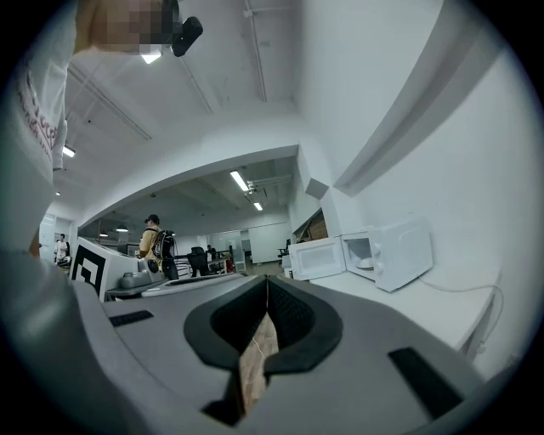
The z-distance from the camera to the spot at (257, 132) is 1.57 m.
The camera depth at the spot at (222, 129) is 1.66 m.
From the camera's viewpoint, the farther of the spot at (187, 138) and the spot at (379, 138) is the spot at (187, 138).
The spot at (257, 132) and the spot at (379, 138) are 1.45 m apart.
The distance between the lens and the spot at (274, 177) is 3.74 m.
The distance from the camera to the spot at (158, 142) is 1.84 m.
The distance between the camera and the spot at (186, 239) comes out to 4.49 m.
